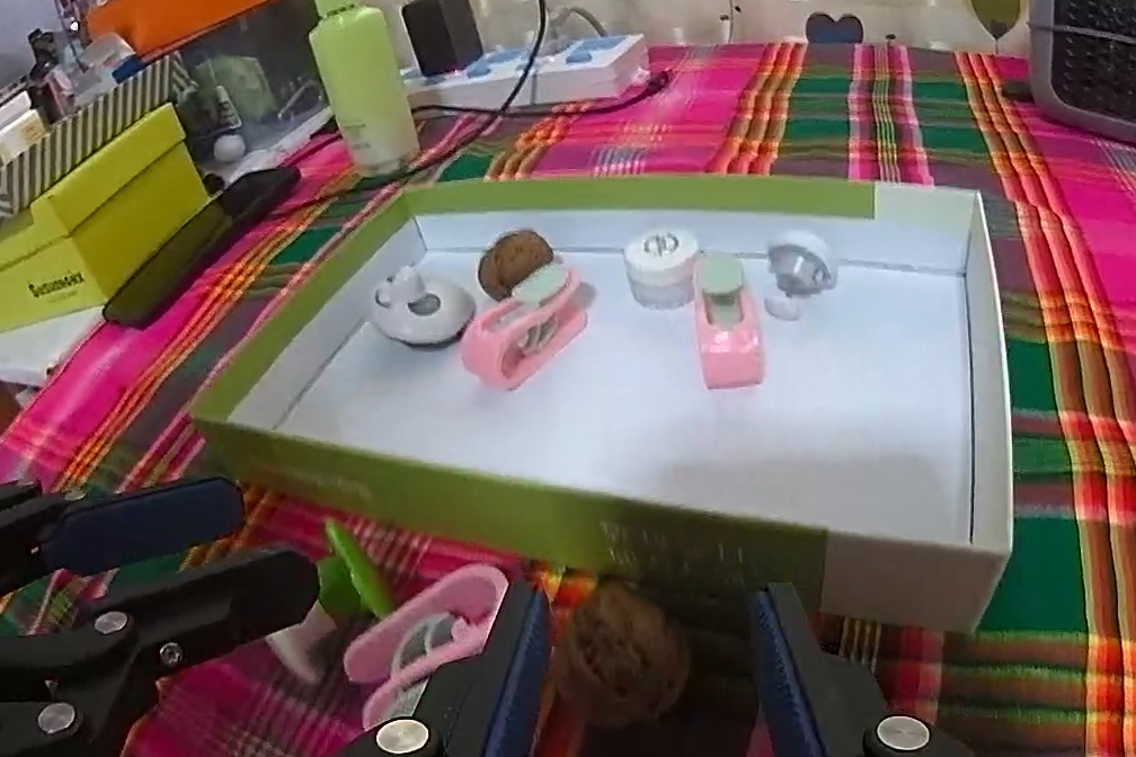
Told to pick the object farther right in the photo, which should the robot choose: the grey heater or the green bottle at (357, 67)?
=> The grey heater.
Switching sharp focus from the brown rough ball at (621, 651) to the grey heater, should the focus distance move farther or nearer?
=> Farther.
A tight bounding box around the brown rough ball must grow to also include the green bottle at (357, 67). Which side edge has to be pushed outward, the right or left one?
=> Left.
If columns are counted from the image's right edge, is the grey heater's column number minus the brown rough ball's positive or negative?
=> Negative.
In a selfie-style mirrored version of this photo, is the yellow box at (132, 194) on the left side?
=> No.
